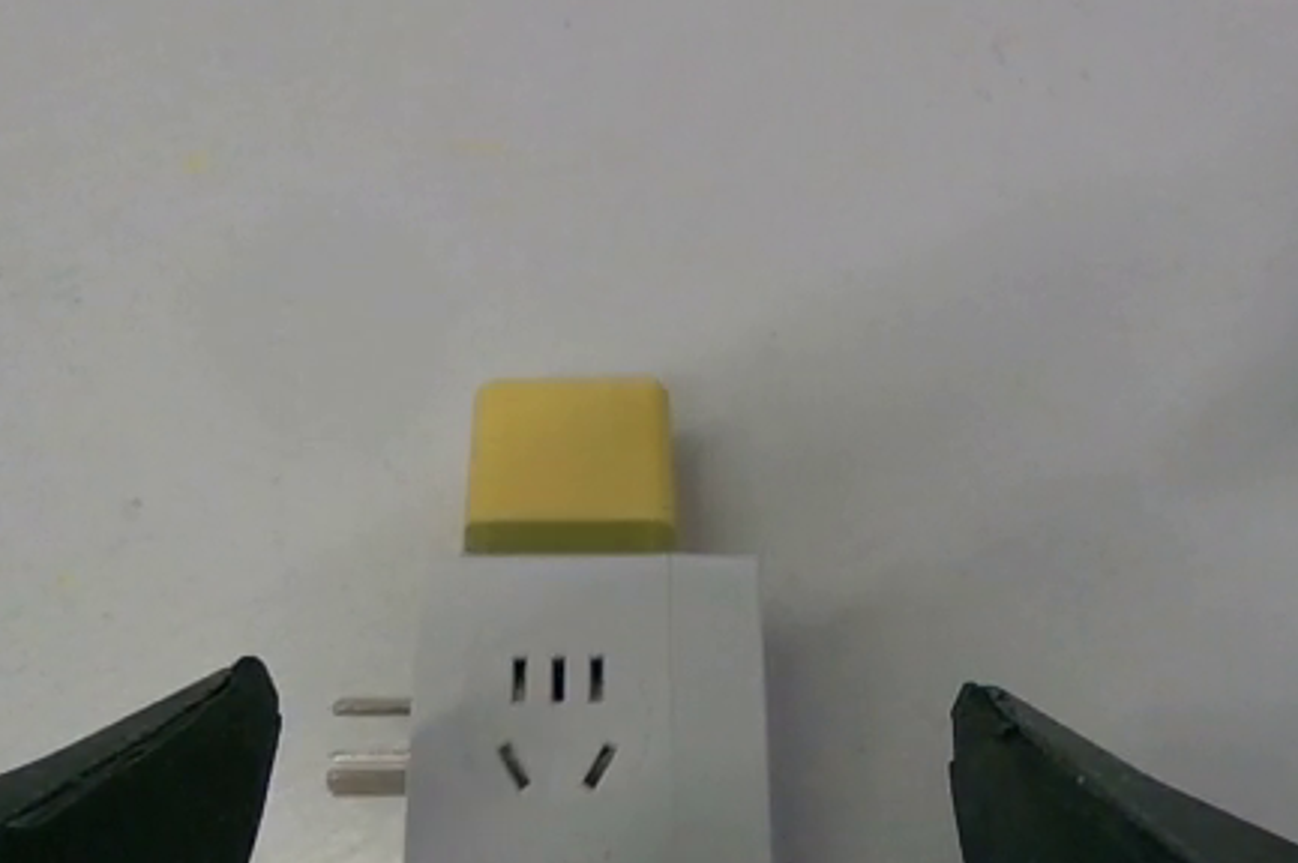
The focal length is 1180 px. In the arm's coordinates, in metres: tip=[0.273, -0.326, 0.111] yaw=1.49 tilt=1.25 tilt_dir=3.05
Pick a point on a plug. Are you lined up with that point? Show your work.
Plug: pixel (586, 765)
Where the gripper would land, going straight down: (609, 771)
Gap right in the image ≈ -0.003 m
Gap up in the image ≈ 0.001 m
Image right, in the arm's axes = (cos(yaw), sin(yaw)) = (cos(1.49), sin(1.49)) = (0.081, 0.997)
Image up, in the arm's axes = (-sin(yaw), cos(yaw)) = (-0.997, 0.081)
Move = gap right × image right + gap up × image up = -0.003 × (0.081, 0.997) + 0.001 × (-0.997, 0.081) = (-0.001, -0.003) m
New position = tip + move = (0.273, -0.326) + (-0.001, -0.003) = (0.272, -0.329) m
Distance to move = √((-0.001)² + (-0.003)²) = 0.003 m
Lined up (within 0.02 m)? 0.003 < 0.02, so yes
